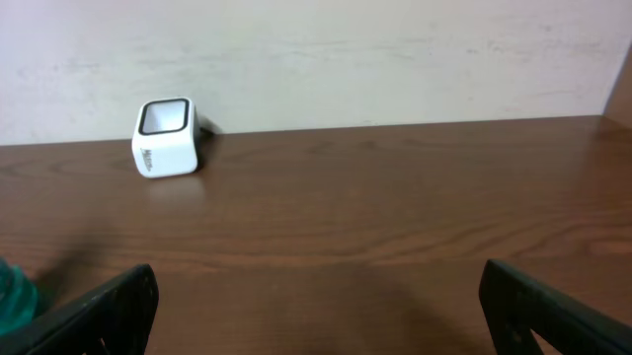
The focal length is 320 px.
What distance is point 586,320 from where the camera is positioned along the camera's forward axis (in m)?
0.061

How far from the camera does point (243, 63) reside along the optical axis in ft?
1.789

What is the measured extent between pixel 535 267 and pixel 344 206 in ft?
0.661

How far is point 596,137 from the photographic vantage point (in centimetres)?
51.1

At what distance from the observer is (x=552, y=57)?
0.544 meters

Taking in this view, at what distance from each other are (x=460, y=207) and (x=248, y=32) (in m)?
0.415

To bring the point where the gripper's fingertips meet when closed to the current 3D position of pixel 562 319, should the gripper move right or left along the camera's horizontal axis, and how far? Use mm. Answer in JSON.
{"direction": "right", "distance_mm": 52}

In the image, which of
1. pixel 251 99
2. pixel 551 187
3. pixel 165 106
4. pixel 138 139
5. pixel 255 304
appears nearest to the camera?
pixel 255 304

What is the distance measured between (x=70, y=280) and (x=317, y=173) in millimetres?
311

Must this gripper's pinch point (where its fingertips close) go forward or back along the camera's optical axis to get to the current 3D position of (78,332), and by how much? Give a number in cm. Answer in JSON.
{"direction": "back", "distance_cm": 3.1}

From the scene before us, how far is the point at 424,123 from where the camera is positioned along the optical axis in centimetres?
59.7

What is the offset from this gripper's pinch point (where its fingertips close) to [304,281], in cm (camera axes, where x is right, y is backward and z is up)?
(-0.8, -20.3, -6.3)

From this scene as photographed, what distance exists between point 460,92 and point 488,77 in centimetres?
5.1

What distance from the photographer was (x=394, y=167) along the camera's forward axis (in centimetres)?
46.7

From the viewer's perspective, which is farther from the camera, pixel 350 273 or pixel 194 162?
pixel 194 162

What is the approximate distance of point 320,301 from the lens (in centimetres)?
27.9

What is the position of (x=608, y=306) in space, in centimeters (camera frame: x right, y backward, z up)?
(23.7, -25.5, -10.4)

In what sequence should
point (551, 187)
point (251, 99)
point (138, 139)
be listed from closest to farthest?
point (551, 187) → point (138, 139) → point (251, 99)

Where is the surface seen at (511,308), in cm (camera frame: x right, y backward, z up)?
(5.1, -8.1, -3.4)

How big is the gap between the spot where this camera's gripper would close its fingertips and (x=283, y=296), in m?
0.206

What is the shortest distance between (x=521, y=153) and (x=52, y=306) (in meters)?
0.608

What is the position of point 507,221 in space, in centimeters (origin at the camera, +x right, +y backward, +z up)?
(21.4, -35.1, -5.0)

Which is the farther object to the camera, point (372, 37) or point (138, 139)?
point (372, 37)

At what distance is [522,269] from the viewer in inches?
11.50

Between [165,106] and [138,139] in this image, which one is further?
[165,106]

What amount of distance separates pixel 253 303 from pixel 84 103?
531mm

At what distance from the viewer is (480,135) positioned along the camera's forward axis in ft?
1.776
